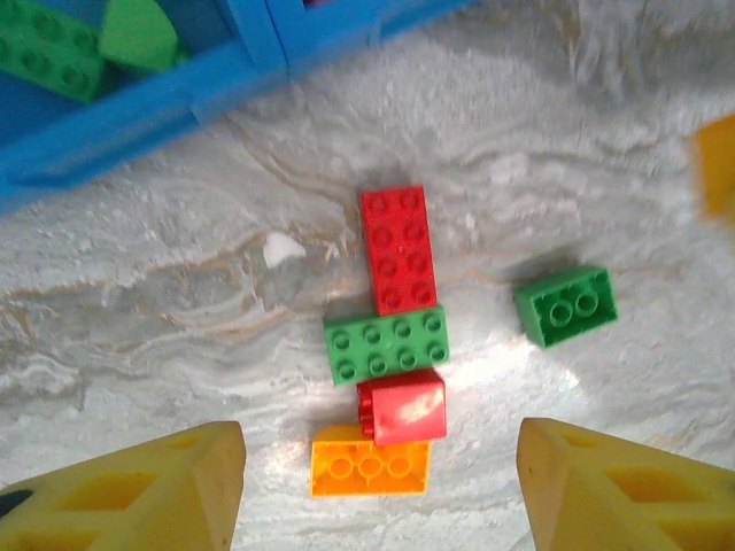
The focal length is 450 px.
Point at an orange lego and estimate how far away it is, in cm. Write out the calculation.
Location: (370, 467)
Endpoints: (311, 461), (430, 461)
Apparent size = 430 - 311 = 119 px
Real size ≈ 6.4 cm
Depth = focal length · real size / apparent size = 450 · 6.4 / 119 = 24.2 cm
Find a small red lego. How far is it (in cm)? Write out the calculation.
Location: (402, 408)
Endpoints: (359, 413), (445, 402)
Apparent size = √((445 - 359)² + (413 - 402)²) = 87 px
Real size ≈ 4.6 cm
Depth = focal length · real size / apparent size = 450 · 4.6 / 87 = 23.8 cm
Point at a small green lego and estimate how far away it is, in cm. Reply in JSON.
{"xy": [564, 304], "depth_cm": 24.5}
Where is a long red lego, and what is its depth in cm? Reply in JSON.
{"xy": [394, 247], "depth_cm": 22.9}
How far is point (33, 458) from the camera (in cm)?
23.5
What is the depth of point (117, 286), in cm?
22.9
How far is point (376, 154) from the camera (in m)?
0.239
